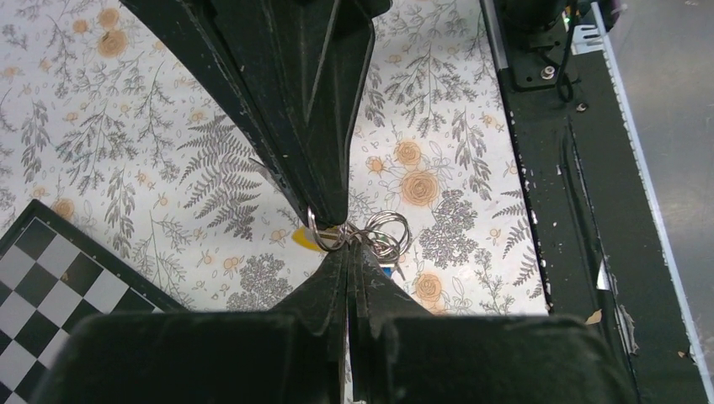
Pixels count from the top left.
- How far does the arm still need to advance before the fingertips are even with the black-and-white checkerboard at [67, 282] (millimeters)?
- approximately 99 millimeters
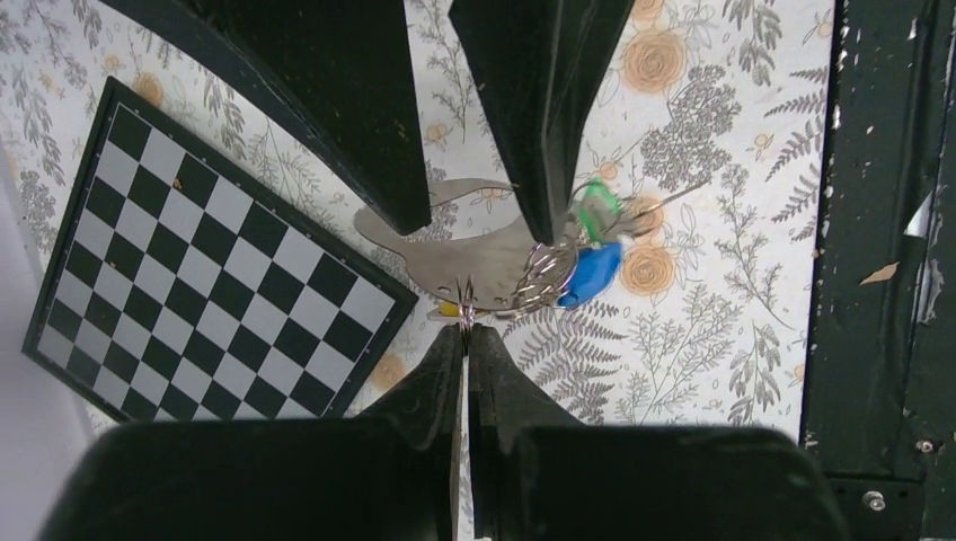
- How far does the arm still need to advance before the fingertips are even with the black-and-white checkerboard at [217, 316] (millimeters)?
- approximately 169 millimeters
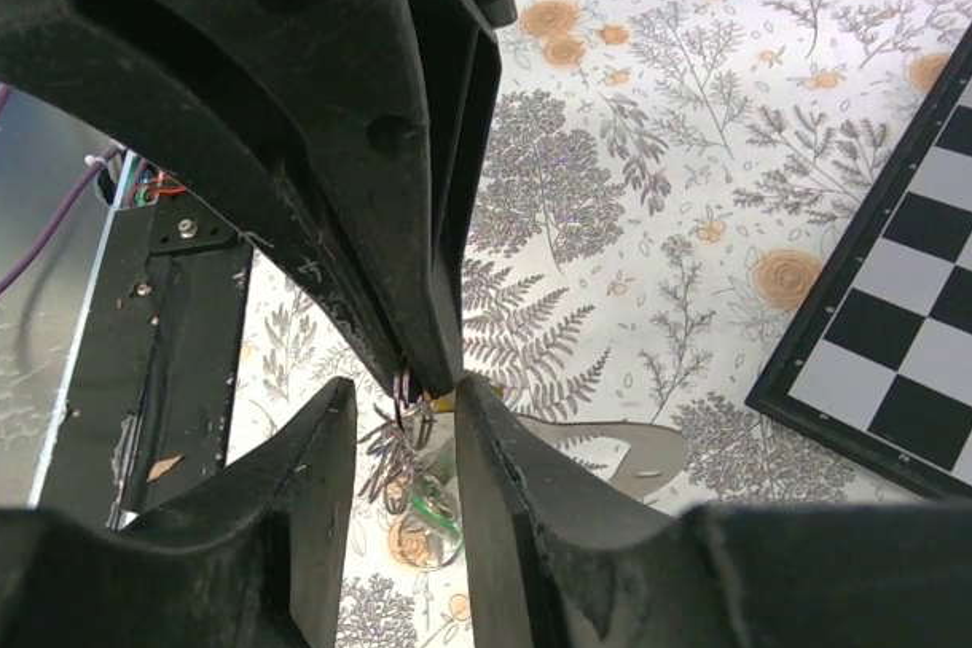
- How far does the arm still need to advance before the fingertips are even with the black-and-white checkerboard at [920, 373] (millimeters)?
- approximately 103 millimeters
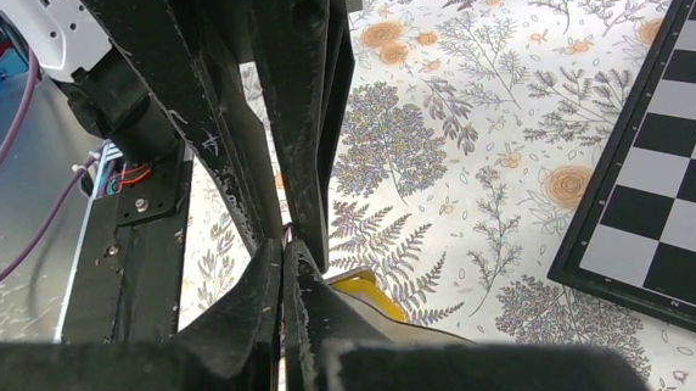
- How far does the arm still need to advance before the fingertips are even with the black-and-white checkerboard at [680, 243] (millimeters)?
- approximately 100 millimeters
